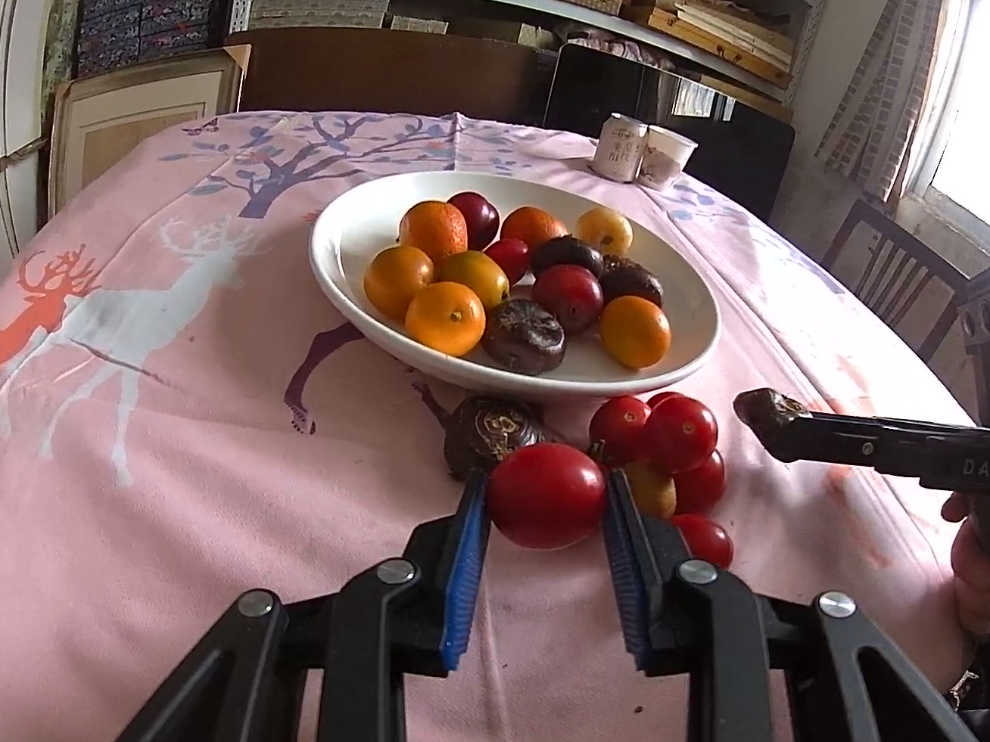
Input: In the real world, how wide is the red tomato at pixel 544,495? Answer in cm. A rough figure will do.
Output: 3 cm
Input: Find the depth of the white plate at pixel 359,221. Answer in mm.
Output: 279 mm
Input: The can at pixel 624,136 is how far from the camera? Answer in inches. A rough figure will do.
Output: 22 in
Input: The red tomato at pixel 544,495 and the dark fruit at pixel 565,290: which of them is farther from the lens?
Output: the dark fruit
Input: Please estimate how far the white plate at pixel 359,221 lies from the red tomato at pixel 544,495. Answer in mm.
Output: 245 mm
